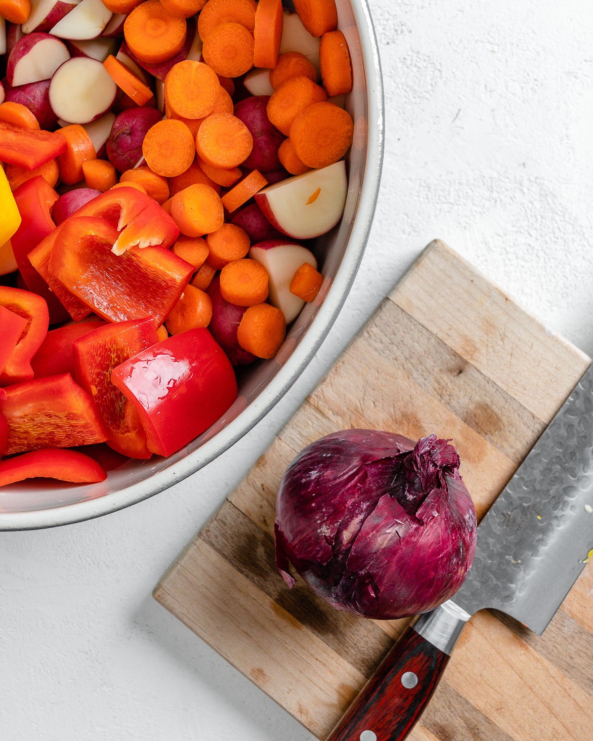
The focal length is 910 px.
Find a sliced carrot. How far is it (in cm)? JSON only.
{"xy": [321, 134], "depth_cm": 40.5}
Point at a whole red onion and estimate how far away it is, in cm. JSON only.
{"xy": [376, 521], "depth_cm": 40.4}
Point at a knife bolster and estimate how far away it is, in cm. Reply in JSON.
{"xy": [443, 625], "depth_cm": 44.7}
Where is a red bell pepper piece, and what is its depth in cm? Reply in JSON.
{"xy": [32, 235], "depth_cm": 41.9}
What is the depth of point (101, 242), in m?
0.40
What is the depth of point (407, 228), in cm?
49.9
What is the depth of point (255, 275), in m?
0.42
